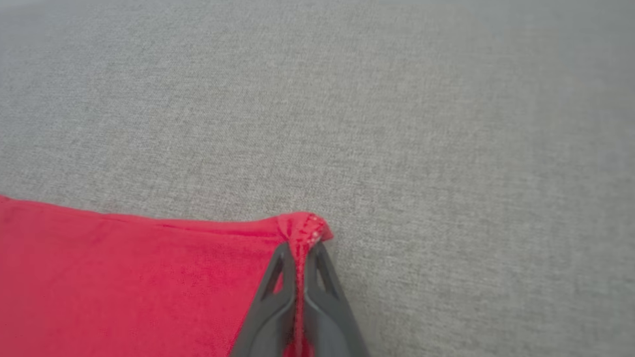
Question: Using depth, how far is the spot at pixel column 297, row 219 from the spot at pixel column 136, row 72?
Answer: 0.149 m

Question: Does the spot at pixel column 373, row 248 sit beyond the 0.2 m mark from the camera?
Answer: no

Question: Need depth of the spot at pixel column 136, row 72 from the camera.
Answer: 0.186 m

Question: How far does the spot at pixel column 297, row 219 lie from the point of view of this shot?
Answer: 0.108 m

Question: Compute the depth of the spot at pixel column 77, row 16 in camera coordinates.
Answer: 0.257 m

Question: I'm checking: the spot at pixel column 246, row 108 further than 0.3 m from the camera?
Answer: no

Question: In this picture, how far from the camera is the spot at pixel column 254, row 180?
Answer: 0.129 m

